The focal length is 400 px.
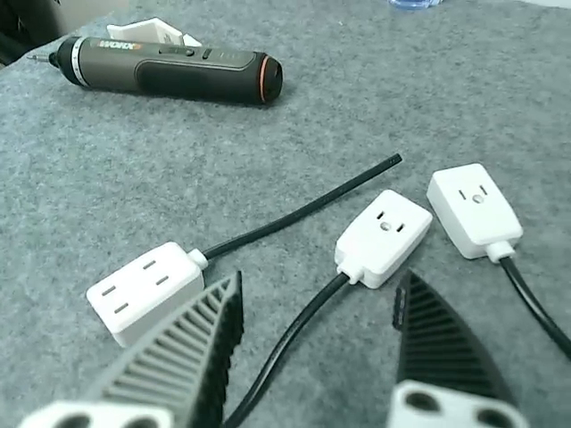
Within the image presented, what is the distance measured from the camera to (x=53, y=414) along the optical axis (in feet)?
0.237

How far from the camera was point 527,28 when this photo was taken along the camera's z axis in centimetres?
34.0

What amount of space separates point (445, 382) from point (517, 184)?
0.648ft

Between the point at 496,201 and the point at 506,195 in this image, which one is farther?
the point at 506,195

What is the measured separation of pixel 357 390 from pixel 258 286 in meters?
0.068

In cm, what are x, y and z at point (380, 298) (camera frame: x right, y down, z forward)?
(4.8, 4.1, 19.9)

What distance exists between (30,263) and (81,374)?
78mm

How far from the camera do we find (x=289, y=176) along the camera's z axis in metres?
0.253

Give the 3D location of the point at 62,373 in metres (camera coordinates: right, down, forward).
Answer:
(-0.103, 0.074, 0.188)

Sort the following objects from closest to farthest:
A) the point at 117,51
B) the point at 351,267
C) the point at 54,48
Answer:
1. the point at 351,267
2. the point at 117,51
3. the point at 54,48

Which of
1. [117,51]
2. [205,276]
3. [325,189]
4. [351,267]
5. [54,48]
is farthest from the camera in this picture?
[54,48]

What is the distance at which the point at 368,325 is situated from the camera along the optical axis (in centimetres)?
19.1

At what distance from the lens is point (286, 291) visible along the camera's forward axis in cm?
20.5

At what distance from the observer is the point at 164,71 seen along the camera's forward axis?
285 mm

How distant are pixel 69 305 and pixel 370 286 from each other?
15.5cm

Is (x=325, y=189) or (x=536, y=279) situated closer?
(x=536, y=279)

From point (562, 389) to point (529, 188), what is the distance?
0.376ft

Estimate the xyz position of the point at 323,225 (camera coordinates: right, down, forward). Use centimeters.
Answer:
(2.3, 0.6, 22.9)

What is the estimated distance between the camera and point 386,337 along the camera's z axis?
18.8 centimetres

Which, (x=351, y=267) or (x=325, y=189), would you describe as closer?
(x=351, y=267)

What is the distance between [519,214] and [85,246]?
24.6 centimetres

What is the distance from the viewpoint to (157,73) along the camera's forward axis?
0.287m

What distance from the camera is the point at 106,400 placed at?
0.078 meters
